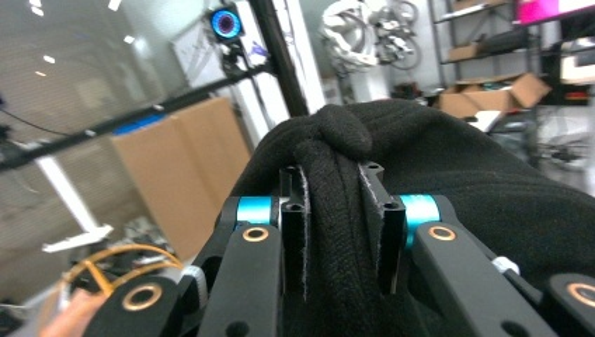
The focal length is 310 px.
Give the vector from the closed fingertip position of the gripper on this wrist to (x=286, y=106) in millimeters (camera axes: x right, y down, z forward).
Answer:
(-61, -321, 1437)

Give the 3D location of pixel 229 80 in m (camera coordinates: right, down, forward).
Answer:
(-0.300, -0.385, 1.346)

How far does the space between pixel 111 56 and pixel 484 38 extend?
3.088m

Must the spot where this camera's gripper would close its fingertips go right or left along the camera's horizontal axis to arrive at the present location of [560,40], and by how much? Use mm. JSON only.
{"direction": "right", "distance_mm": 1912}

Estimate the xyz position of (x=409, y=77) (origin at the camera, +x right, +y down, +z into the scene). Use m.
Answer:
(1.230, -0.992, 3.351)

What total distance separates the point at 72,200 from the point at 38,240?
1.124ft

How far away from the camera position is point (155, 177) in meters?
1.769

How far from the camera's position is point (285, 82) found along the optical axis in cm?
149.5

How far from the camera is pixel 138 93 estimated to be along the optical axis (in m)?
2.419

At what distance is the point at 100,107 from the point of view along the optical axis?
2.264 metres

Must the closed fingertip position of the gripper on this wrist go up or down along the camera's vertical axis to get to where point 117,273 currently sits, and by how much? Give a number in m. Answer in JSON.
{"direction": "down", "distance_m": 0.158}

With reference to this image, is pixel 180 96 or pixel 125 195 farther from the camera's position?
pixel 125 195

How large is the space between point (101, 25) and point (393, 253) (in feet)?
9.230

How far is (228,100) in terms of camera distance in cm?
208.0

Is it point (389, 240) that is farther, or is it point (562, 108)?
point (562, 108)

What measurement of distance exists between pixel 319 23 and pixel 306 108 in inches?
69.93

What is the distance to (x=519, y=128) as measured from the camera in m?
1.487

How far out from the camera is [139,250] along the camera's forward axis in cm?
55.8

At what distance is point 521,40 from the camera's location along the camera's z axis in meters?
2.387

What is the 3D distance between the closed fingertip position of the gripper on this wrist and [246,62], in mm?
1383

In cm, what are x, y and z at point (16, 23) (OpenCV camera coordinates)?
(-180.5, -92.9, 195.3)

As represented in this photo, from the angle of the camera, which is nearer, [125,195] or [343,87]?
[125,195]

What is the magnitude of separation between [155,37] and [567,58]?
2614 millimetres

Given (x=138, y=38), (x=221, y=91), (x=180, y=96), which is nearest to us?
(x=180, y=96)

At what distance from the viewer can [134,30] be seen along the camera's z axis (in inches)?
92.52

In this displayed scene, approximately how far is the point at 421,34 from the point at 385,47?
1.456 ft

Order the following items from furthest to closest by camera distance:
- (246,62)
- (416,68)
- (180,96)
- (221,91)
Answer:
(416,68), (221,91), (246,62), (180,96)
